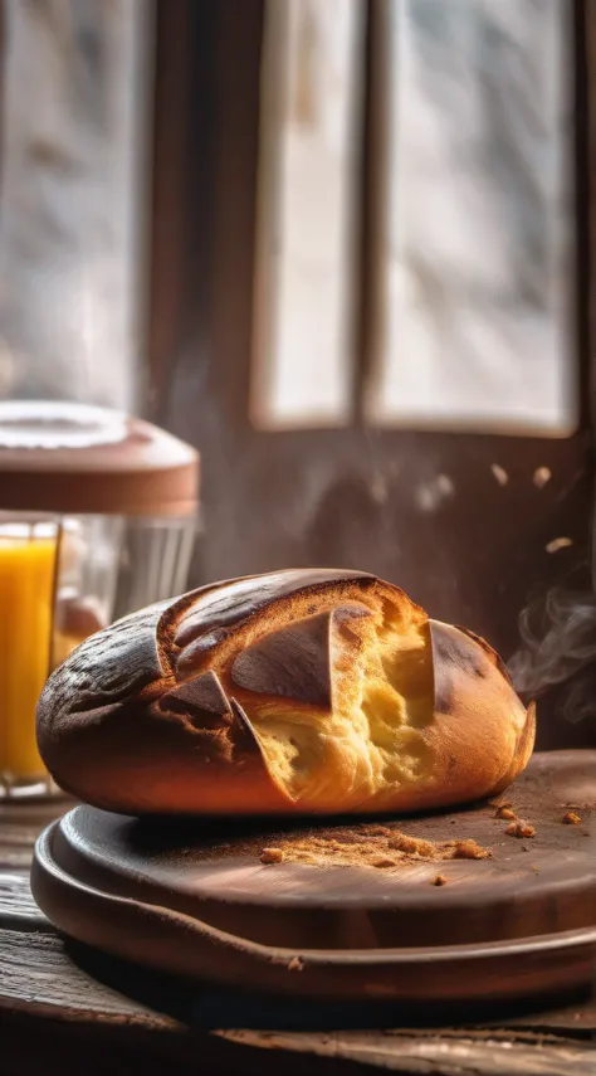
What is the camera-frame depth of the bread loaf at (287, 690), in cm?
106.4
